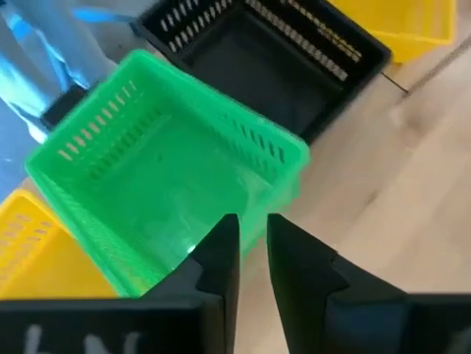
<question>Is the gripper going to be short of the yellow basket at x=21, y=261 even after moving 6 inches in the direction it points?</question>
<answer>No</answer>
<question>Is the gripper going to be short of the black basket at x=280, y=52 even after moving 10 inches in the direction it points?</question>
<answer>No</answer>
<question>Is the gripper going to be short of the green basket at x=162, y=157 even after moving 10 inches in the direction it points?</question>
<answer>No</answer>
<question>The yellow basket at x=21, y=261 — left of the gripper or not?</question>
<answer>Yes</answer>
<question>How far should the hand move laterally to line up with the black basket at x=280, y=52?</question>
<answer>3.7 centimetres to the right</answer>
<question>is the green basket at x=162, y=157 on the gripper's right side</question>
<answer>No</answer>
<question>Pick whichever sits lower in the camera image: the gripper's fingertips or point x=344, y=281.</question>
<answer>Point x=344, y=281</answer>
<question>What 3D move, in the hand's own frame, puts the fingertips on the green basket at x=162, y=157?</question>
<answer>6.5 centimetres to the left, 2.3 centimetres down, 15.6 centimetres forward</answer>
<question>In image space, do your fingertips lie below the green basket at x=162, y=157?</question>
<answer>Yes</answer>
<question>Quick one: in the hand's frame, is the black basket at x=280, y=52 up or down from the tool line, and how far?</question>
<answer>6.0 centimetres up</answer>
